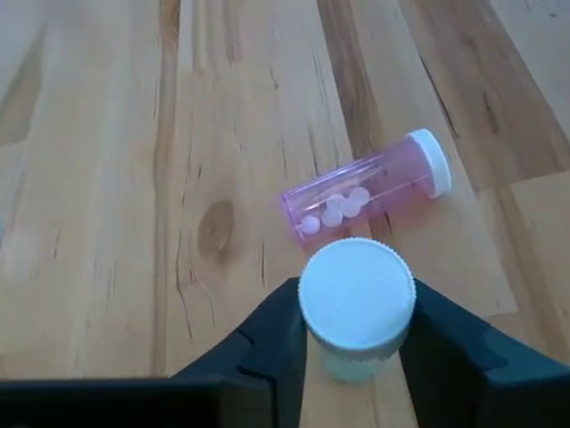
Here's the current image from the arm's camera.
Say the depth of the pink bottle near (400, 174). Round it. Reply in plain English.
Its depth is about 16 cm.
the pink bottle near (400, 174) broader than 1 cm
(yes/no)
yes
How long is the pink bottle near (400, 174) please? Round it. Reply in plain English.
Around 6 cm long.
